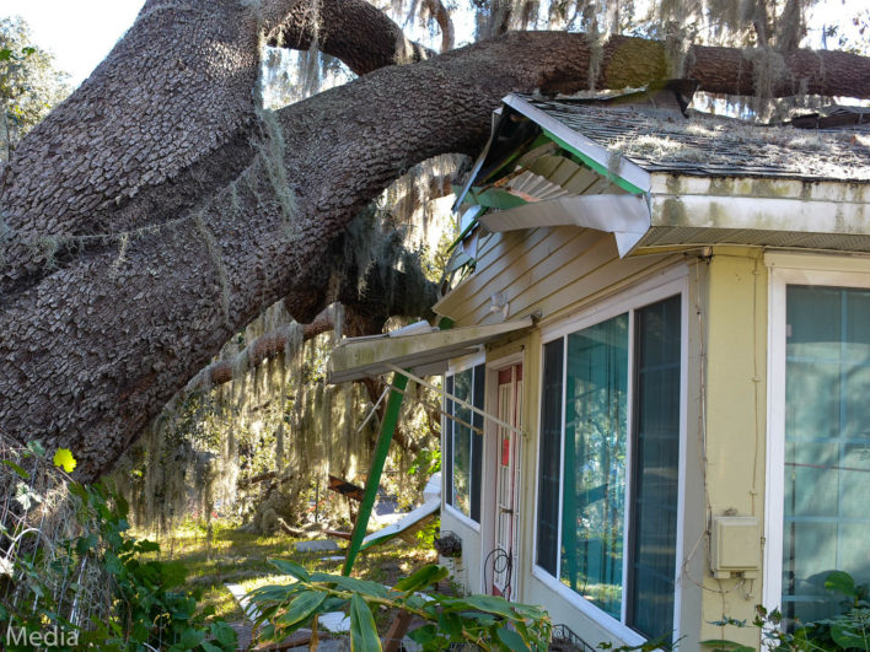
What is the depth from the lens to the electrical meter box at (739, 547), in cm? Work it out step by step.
Opposite edges: (731, 515), (731, 577)
True size across the view: about 23.3 cm
Apparent size = 577 - 515 = 62 px
Focal length: about 820 px
Depth = focal length * true size / apparent size = 820 * 23.3 / 62 = 308.2 cm
